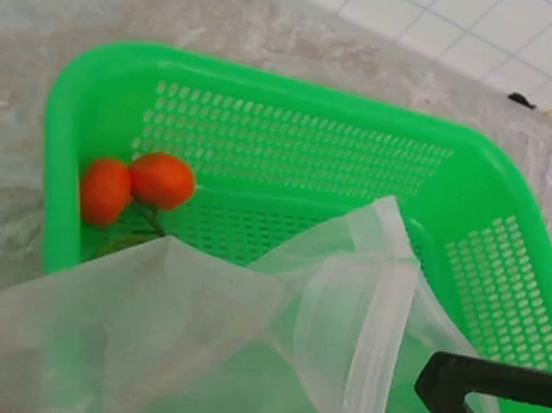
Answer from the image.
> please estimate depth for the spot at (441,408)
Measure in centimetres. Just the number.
19.3
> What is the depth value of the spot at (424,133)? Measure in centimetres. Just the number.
50.2
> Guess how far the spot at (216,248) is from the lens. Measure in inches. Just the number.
18.6
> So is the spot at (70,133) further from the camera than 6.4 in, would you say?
yes
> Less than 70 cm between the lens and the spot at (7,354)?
yes
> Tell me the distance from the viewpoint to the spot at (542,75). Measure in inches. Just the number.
31.2
